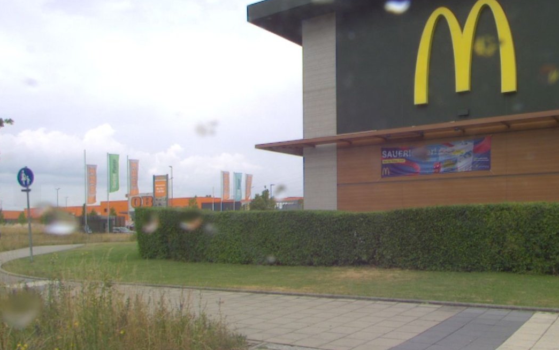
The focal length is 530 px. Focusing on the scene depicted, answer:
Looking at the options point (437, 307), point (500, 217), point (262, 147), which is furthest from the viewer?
point (262, 147)

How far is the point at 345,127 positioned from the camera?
19.9m

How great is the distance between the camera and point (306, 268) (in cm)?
1271

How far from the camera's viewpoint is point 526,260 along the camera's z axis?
9836 mm

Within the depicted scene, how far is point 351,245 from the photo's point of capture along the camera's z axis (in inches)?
494

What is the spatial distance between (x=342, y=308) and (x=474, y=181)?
1085cm

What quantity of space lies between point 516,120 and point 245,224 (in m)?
8.41

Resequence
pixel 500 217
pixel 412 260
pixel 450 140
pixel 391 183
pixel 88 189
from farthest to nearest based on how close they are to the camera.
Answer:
pixel 88 189, pixel 391 183, pixel 450 140, pixel 412 260, pixel 500 217

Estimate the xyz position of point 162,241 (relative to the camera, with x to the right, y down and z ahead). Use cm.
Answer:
(-376, 212, 1746)

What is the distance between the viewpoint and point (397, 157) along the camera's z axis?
18.4 metres

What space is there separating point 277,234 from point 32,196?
8528 millimetres

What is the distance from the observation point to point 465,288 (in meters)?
8.45

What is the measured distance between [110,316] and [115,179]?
6379cm

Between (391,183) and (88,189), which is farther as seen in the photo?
(88,189)

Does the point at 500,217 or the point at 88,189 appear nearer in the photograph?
the point at 500,217

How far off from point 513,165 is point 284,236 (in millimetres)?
7708

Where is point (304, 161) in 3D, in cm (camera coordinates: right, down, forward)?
(102, -52, 2096)

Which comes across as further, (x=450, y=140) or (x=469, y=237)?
(x=450, y=140)

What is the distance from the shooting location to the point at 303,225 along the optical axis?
13326 mm

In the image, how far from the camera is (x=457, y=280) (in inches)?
378

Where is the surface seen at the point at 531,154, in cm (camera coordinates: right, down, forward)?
(772, -64, 1558)

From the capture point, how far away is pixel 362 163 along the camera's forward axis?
761 inches

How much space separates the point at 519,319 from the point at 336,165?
558 inches
